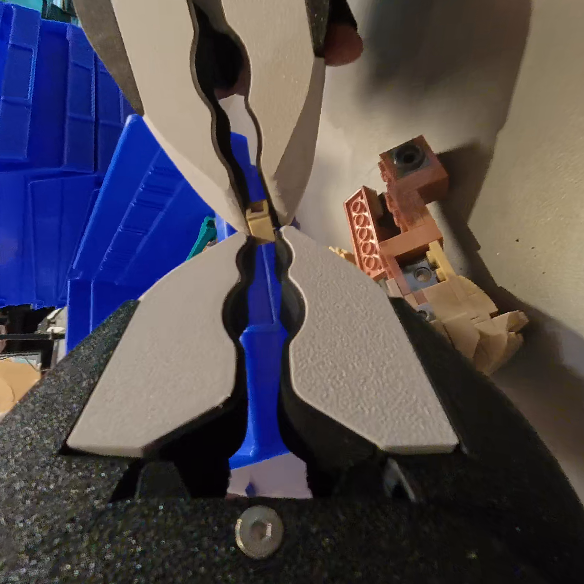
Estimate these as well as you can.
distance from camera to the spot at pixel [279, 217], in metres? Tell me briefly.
Somewhere near 0.140 metres.
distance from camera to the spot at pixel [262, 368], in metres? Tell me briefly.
Somewhere near 0.212 metres.
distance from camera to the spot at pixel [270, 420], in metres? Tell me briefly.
Somewhere near 0.205 metres.
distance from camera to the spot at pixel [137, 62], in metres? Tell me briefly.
Somewhere near 0.128 metres.
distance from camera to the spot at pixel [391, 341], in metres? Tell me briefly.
Somewhere near 0.086 metres.
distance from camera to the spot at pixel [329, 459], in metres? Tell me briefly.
Somewhere near 0.073 metres.
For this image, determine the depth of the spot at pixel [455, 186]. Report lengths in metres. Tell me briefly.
Looks like 0.170 metres.
